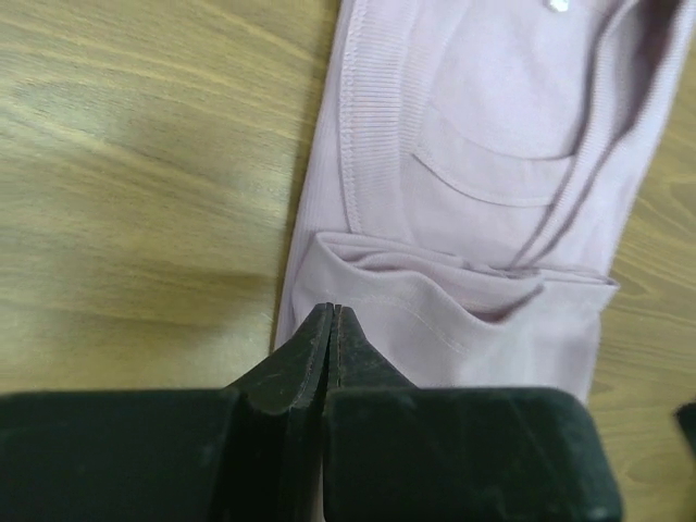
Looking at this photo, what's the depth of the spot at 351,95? 17.1 cm
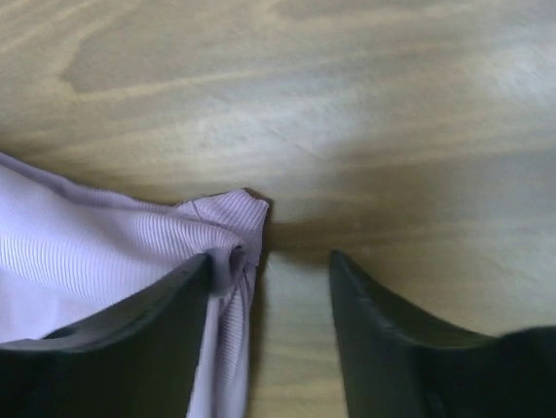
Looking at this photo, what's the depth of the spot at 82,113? 17.6 cm
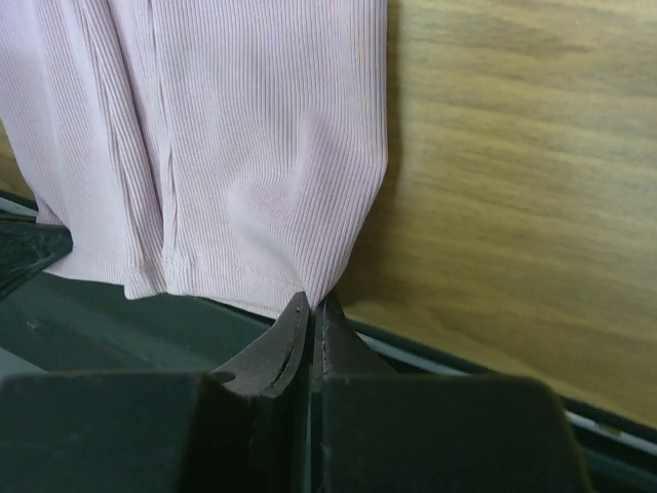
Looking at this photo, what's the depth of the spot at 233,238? 17.5 cm
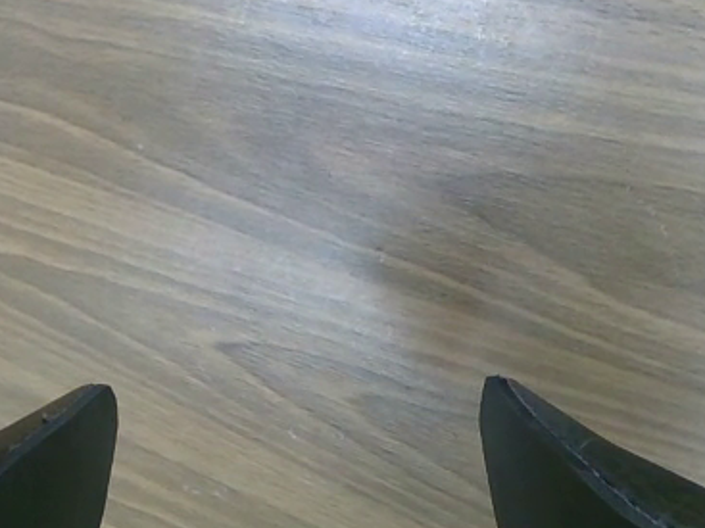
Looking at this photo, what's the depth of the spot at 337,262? 20.9 cm
